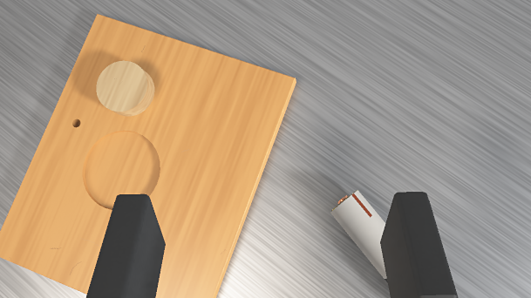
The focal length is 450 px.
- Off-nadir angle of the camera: 12°
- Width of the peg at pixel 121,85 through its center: 3 cm
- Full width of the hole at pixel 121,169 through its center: 4 cm
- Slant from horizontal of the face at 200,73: 0°
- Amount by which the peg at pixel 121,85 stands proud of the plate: 1 cm
